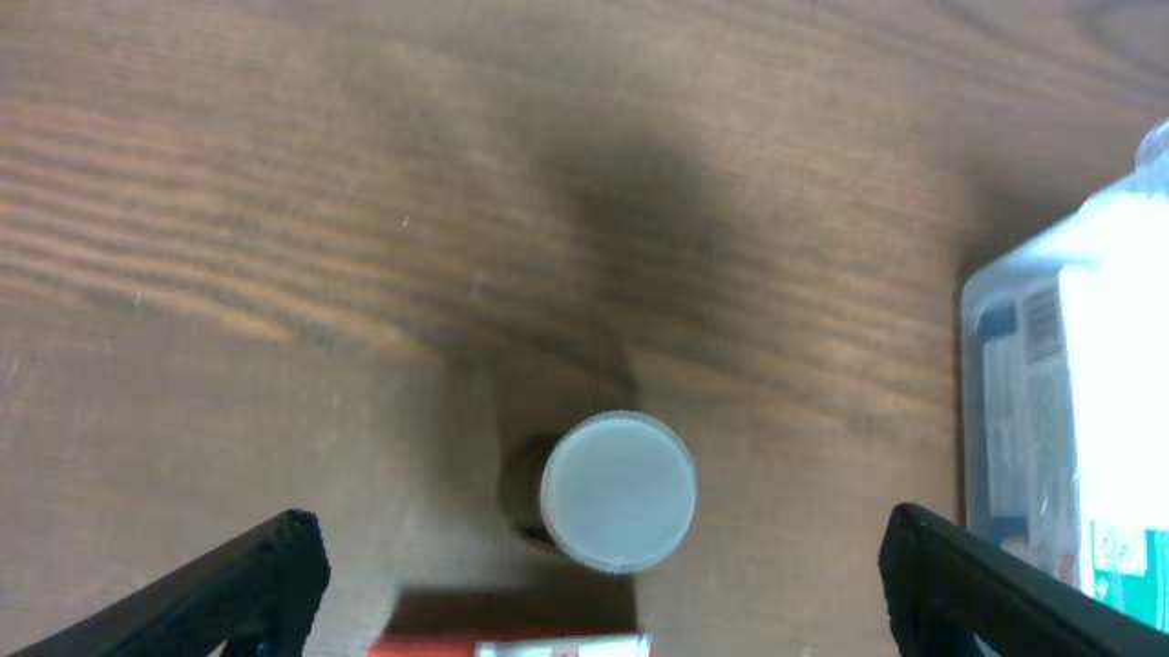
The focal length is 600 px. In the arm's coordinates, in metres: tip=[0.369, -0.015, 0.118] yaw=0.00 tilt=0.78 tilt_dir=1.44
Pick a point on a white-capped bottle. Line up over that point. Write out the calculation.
White-capped bottle: pixel (618, 490)
Spot straight below the gripper: (570, 536)
Offset right in the picture ≈ 0.009 m
Offset up in the picture ≈ 0.009 m
Picture right, in the arm's axes = (cos(yaw), sin(yaw)) = (cos(0.00), sin(0.00)) = (1.000, 0.000)
Picture up, in the arm's axes = (-sin(yaw), cos(yaw)) = (0.000, 1.000)
Move = offset right × picture right + offset up × picture up = 0.009 × (1.000, 0.000) + 0.009 × (0.000, 1.000) = (0.009, 0.009) m
New position = tip + move = (0.369, -0.015) + (0.009, 0.009) = (0.378, -0.006) m
Length of the move = √(0.009² + 0.009²) = 0.013 m
Lined up to begin with (within 0.02 m)? 0.013 < 0.02, so yes
